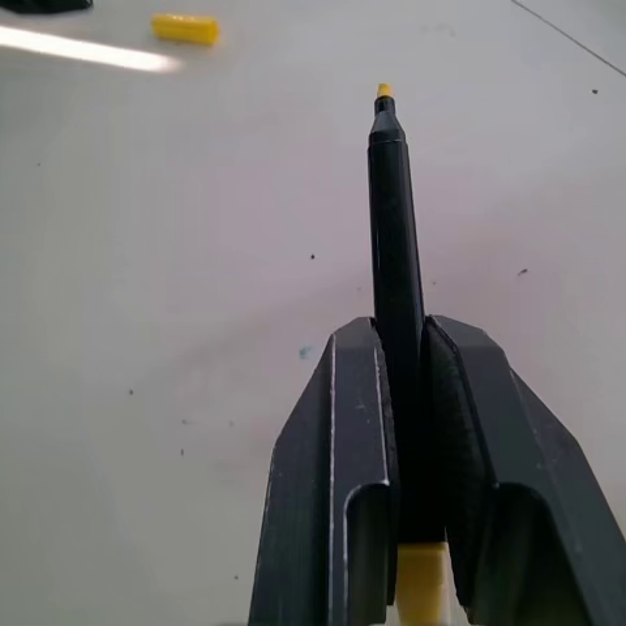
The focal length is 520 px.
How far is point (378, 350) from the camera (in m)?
0.079
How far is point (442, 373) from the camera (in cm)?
7.9
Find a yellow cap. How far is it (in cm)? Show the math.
Location: (197, 29)
Endpoints: (151, 23), (218, 32)
Apparent size = √((218 − 151)² + (32 − 23)²) = 68 px
Physical size ≈ 3.8 cm
Depth = focal length × physical size ÷ apparent size = 520 × 3.8 ÷ 68 = 29.1 cm
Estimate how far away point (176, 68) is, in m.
0.272
